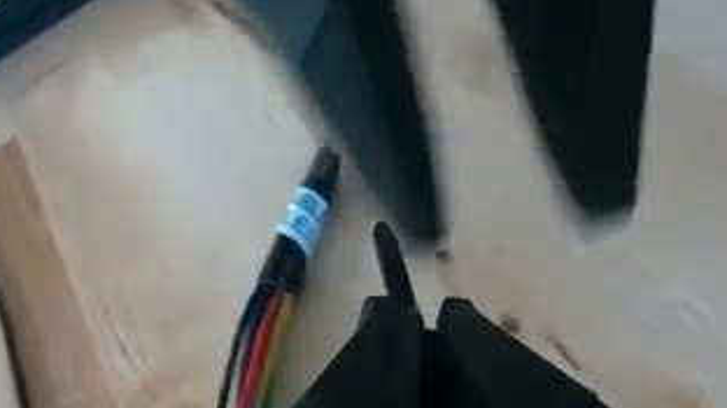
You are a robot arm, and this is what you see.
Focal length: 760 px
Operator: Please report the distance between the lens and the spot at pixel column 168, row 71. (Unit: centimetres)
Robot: 28.6 cm.
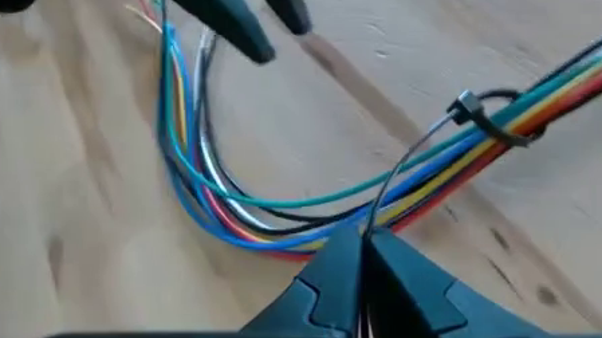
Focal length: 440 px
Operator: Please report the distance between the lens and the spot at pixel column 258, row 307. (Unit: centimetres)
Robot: 16.7 cm.
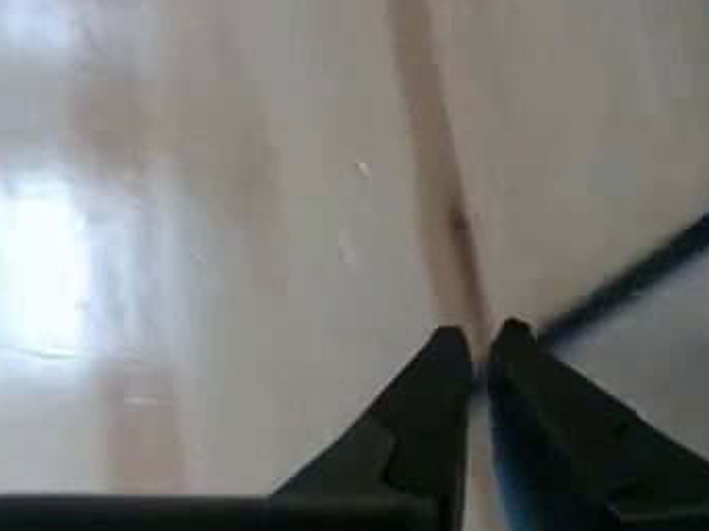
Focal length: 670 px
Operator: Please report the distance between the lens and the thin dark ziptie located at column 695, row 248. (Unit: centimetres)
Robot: 9.8 cm.
